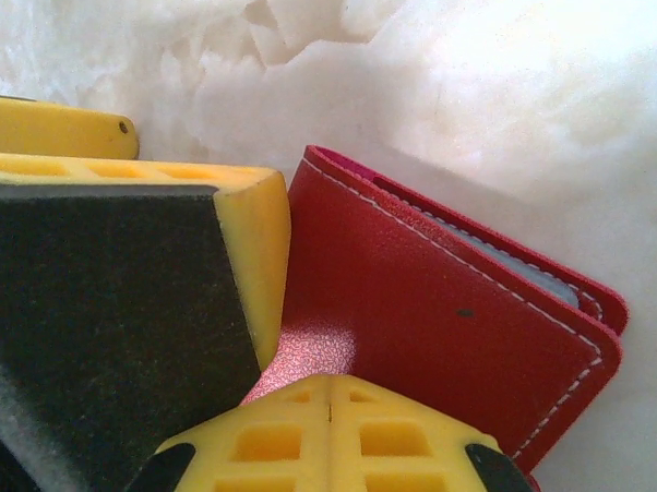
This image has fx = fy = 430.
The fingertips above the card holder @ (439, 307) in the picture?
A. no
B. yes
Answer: A
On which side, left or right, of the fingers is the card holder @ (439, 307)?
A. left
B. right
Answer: B
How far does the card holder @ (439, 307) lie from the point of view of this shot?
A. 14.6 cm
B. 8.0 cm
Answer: B
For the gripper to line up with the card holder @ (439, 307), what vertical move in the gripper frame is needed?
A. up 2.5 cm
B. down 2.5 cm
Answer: A
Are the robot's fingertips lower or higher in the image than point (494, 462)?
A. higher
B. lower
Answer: A
